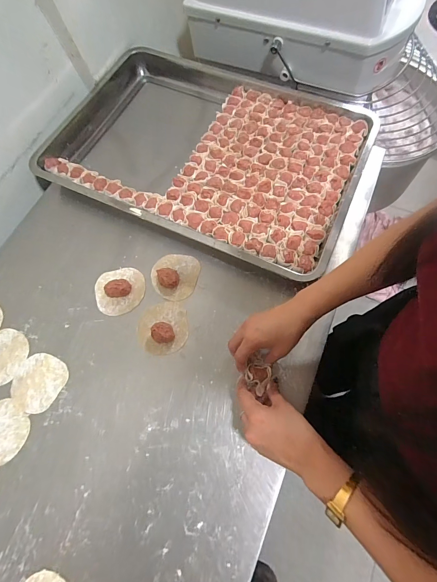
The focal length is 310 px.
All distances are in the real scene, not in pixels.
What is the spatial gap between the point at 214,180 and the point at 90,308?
0.31 meters

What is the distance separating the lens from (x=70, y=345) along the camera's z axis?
0.53 metres

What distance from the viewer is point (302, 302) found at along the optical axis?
403 mm

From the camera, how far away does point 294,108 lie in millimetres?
583

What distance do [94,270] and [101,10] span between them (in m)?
0.64

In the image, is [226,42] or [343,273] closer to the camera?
[343,273]

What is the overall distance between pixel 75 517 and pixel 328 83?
0.94 metres

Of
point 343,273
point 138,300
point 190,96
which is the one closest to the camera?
point 343,273

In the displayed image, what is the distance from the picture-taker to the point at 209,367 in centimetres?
49.3

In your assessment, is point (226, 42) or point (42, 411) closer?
point (42, 411)

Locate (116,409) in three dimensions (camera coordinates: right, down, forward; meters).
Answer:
(-0.143, 0.167, 0.494)

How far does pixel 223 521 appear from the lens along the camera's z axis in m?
0.44

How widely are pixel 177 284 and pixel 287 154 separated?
0.33 m

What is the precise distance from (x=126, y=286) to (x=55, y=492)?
29.4 centimetres

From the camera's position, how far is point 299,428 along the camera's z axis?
0.38m

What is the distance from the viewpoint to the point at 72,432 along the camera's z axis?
0.49 m

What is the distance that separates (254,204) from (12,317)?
45.2 centimetres

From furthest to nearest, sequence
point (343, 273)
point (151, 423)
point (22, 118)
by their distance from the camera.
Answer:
point (22, 118)
point (151, 423)
point (343, 273)

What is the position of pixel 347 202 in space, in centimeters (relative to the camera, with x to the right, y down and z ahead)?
(22.7, -15.8, 49.2)

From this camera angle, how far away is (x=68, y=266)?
581 mm

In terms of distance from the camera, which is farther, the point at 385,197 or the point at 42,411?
the point at 385,197

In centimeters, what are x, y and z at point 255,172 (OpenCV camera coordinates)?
(7.5, -23.0, 55.2)

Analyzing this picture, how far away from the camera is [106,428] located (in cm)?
48.8
